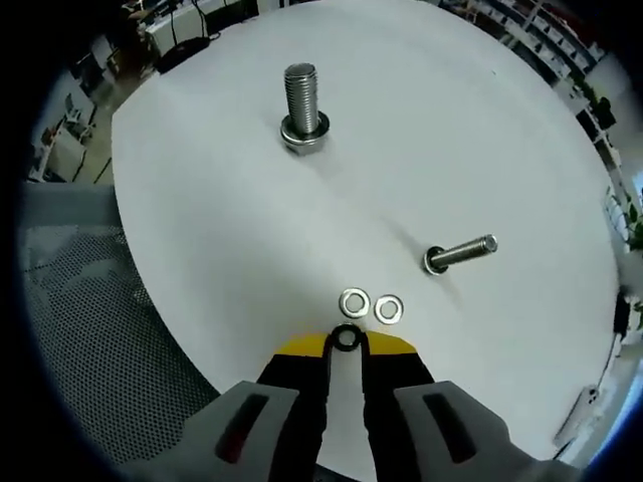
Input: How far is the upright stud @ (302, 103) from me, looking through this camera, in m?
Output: approximately 0.111 m
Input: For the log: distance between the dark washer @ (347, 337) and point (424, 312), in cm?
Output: approximately 5.5 cm
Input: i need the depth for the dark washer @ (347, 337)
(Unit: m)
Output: approximately 0.123 m
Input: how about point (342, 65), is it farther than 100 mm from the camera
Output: yep
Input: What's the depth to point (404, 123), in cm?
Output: approximately 16.7 cm
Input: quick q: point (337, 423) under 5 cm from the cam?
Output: nope
